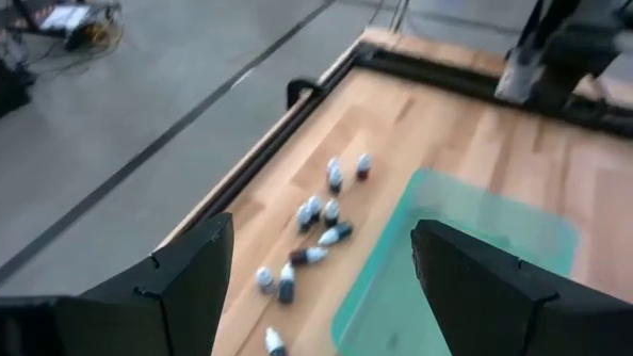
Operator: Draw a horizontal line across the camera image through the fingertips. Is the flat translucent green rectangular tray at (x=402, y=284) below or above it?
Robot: The flat translucent green rectangular tray at (x=402, y=284) appears below the fingertips in the camera image.
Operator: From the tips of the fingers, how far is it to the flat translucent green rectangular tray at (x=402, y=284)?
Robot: Around 13.8 inches to the flat translucent green rectangular tray at (x=402, y=284).
